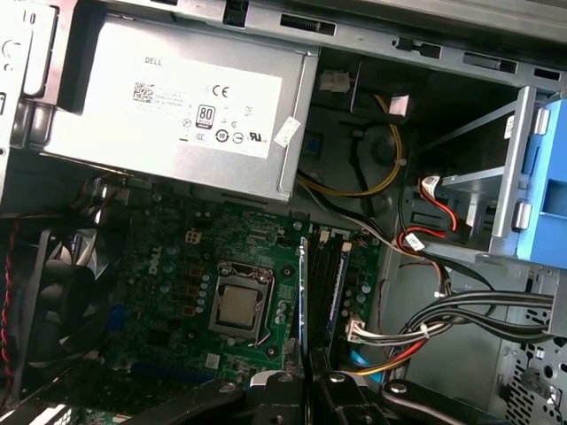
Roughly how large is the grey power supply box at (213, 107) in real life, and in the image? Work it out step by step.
Real span ≈ 11.4 cm
Endpoints: (87, 81), (304, 127)
Span in the image = sqrt((304 - 87)^2 + (127 - 81)^2) = 222 px
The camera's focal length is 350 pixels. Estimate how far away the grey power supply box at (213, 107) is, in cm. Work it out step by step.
Depth = focal length * real span / span in the image = 350 * 11.4 / 222 = 18.0 cm
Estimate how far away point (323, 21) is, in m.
0.170
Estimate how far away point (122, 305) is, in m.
0.320
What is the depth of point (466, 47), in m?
0.171
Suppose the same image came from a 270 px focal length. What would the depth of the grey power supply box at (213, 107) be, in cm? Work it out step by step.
Depth = focal length * real span / span in the image = 270 * 11.4 / 222 = 13.9 cm
